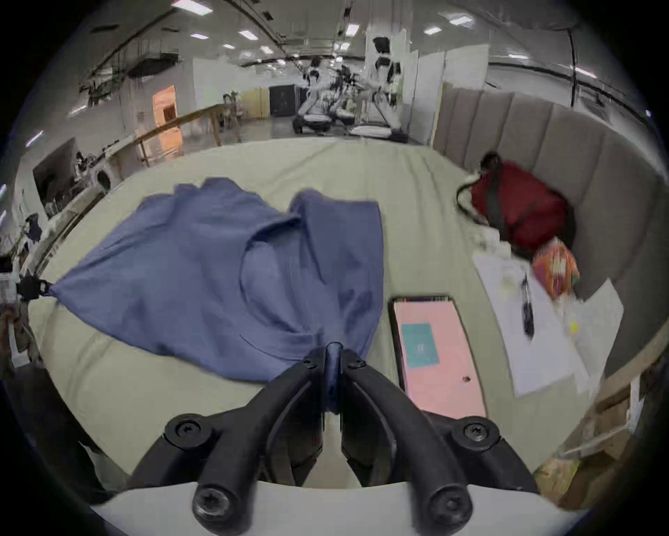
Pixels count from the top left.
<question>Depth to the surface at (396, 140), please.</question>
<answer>around 74.6 inches</answer>
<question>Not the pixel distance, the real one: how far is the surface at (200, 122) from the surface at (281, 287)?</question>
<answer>around 302.7 inches</answer>
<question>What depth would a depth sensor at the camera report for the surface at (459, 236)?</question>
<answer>around 11.2 inches</answer>
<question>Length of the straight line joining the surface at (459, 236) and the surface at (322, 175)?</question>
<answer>around 12.8 inches</answer>
